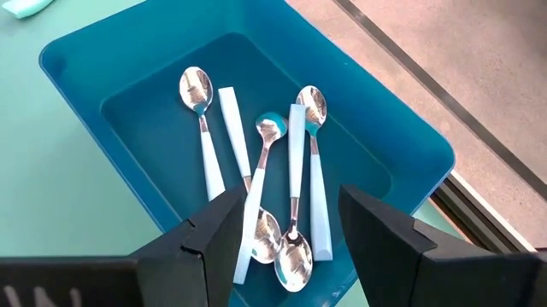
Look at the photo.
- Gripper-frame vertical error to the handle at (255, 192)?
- In gripper coordinates, the vertical correction needed to align with the handle at (255, 192) is 54 mm down.
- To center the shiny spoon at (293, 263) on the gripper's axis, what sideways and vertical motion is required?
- Move the gripper 5 mm right and 93 mm down.
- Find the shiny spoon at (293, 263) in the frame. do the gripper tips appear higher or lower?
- In the frame, the gripper tips appear higher than the shiny spoon at (293, 263).
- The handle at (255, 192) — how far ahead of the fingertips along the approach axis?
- 104 mm more.
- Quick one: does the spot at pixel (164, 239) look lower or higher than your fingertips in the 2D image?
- The spot at pixel (164, 239) is lower in the 2D image.
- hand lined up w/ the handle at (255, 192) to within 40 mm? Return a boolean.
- false
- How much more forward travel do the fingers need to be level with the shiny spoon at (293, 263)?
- Around 67 mm to go.
